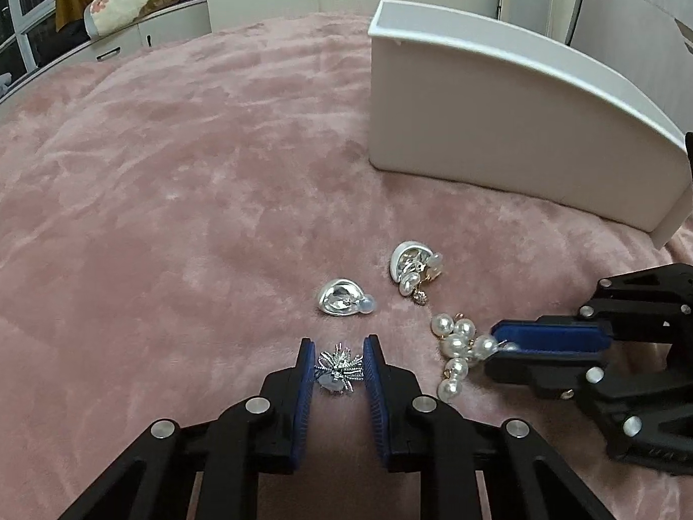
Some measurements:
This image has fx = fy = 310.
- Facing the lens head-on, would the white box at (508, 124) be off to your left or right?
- left
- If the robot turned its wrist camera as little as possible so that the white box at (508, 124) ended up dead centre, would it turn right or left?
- right
